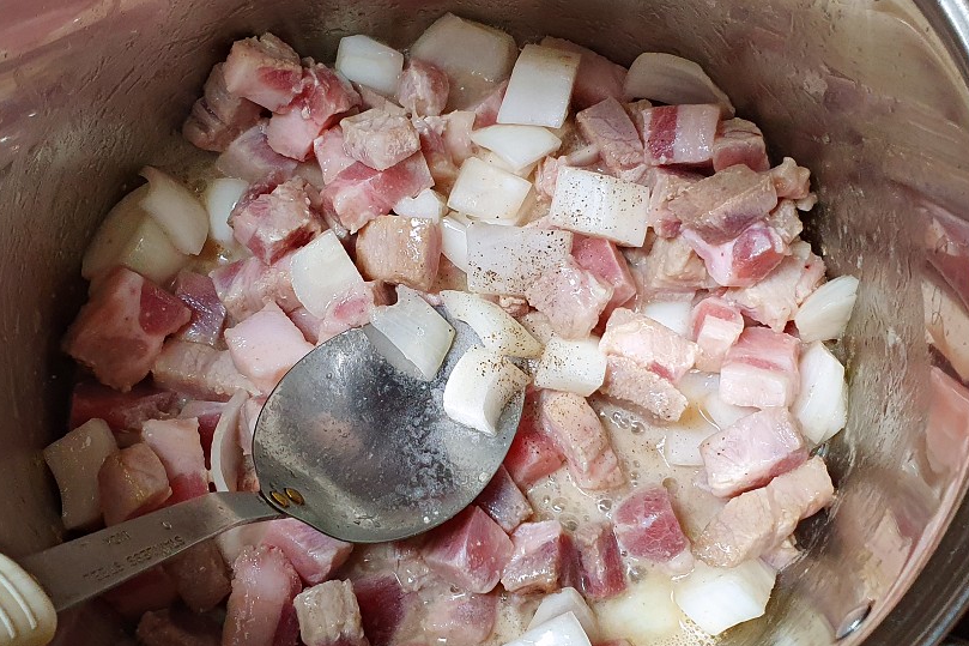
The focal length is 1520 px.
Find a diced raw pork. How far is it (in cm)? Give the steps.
Pixel: (765, 515)
Edges: (700, 557), (828, 474)
Apparent span = sqrt((828 - 700)^2 + (557 - 474)^2) = 153 px
Real span: about 4.0 cm
Depth = focal length * real span / apparent span = 1520 * 4.0 / 153 = 39.7 cm
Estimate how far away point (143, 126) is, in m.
0.440
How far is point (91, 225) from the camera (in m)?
0.435
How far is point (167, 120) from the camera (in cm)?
44.9
